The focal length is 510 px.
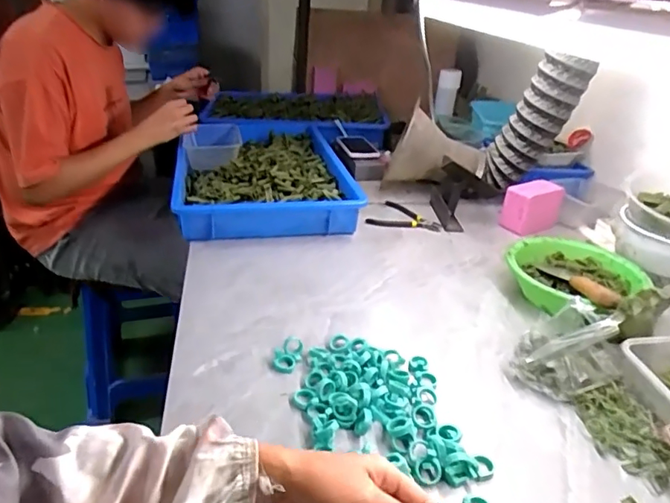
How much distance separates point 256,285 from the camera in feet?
2.81

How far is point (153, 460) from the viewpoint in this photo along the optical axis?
0.36 meters

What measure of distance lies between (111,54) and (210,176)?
0.45 m

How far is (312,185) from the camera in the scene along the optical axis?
3.627ft

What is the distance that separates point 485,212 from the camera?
121.0 cm

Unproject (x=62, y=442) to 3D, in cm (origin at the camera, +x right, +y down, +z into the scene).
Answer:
(-19.7, 13.8, 35.5)

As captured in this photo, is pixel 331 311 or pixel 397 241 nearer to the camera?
pixel 331 311

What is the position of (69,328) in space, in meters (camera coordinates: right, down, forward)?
(-0.994, 0.288, 1.834)

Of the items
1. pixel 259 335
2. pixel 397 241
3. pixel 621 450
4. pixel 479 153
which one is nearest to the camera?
pixel 621 450

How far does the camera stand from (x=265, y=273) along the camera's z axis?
35.47 inches

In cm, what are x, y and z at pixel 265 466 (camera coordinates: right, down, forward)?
(-5.5, 16.7, 39.6)

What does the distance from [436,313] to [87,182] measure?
86.4 centimetres

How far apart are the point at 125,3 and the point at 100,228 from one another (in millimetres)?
527

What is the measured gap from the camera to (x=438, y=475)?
552 millimetres

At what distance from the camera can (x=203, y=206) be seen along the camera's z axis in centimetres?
93.2

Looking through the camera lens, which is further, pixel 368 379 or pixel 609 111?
pixel 609 111

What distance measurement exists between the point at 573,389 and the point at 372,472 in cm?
35.3

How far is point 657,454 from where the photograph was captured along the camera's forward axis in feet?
1.99

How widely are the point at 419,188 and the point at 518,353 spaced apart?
63.7 cm

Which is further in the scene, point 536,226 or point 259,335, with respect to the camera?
point 536,226

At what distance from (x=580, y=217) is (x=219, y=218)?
75.9cm

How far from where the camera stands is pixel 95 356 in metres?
1.39

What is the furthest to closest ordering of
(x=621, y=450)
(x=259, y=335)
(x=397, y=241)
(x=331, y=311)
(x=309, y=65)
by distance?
(x=309, y=65)
(x=397, y=241)
(x=331, y=311)
(x=259, y=335)
(x=621, y=450)
